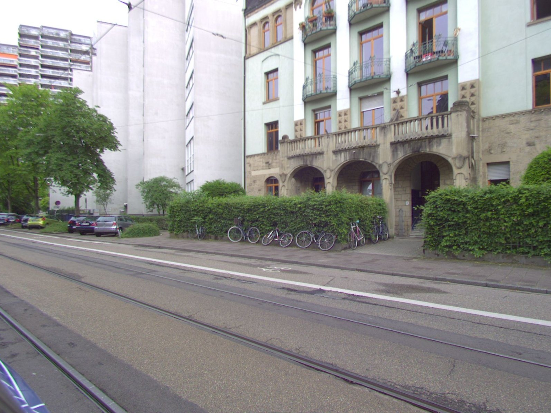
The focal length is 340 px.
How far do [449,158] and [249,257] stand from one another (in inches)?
347

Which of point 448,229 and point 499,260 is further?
point 448,229

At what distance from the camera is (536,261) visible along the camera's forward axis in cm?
854

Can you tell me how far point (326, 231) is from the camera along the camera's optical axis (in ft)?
42.2

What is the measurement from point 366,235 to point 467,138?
17.4 feet

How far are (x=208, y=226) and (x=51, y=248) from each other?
690cm

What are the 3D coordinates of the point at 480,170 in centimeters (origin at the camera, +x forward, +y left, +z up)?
(1429, -865, 147)

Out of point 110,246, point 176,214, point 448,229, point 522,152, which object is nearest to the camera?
point 448,229

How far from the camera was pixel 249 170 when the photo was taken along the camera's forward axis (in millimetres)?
24338

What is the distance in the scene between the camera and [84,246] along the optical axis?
1702 cm

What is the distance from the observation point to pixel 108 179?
30825 millimetres

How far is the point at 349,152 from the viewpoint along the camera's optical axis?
16.5m

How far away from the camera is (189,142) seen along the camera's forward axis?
3238cm

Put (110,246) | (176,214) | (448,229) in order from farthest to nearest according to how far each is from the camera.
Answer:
(176,214)
(110,246)
(448,229)

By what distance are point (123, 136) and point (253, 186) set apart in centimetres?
2954

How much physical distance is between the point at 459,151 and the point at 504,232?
527 centimetres

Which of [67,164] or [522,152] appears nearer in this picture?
[522,152]

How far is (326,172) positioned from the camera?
17.5 m

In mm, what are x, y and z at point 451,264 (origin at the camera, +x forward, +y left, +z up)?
(8890, -4597, -1482)

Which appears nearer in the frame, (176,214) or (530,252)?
(530,252)

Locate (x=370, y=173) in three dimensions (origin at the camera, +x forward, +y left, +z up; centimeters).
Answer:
(2017, -564, 186)

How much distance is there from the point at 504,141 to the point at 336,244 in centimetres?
841

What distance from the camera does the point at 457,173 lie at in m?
13.4
